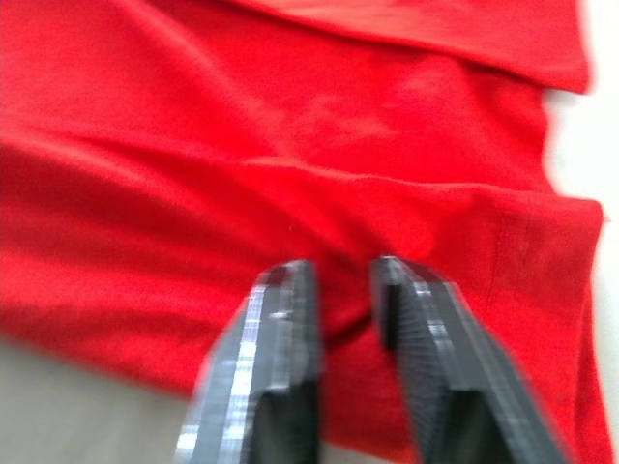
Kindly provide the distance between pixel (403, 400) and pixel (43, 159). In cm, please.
10.3cm

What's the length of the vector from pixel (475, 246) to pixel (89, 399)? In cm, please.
10.1cm

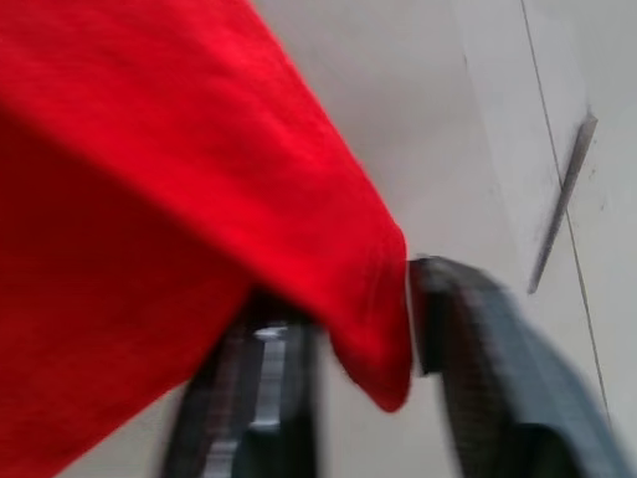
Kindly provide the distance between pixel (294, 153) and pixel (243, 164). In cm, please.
1.1cm

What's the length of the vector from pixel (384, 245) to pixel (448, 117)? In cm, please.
4.3cm

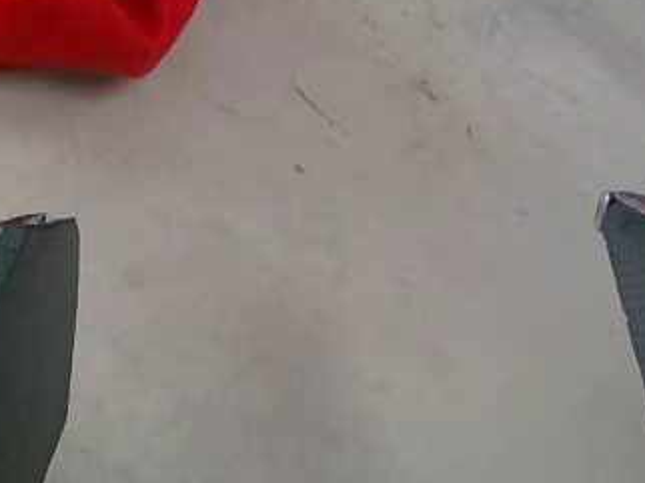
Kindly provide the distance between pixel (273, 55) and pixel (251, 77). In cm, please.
1.1cm

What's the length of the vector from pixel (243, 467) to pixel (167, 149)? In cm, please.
6.4cm

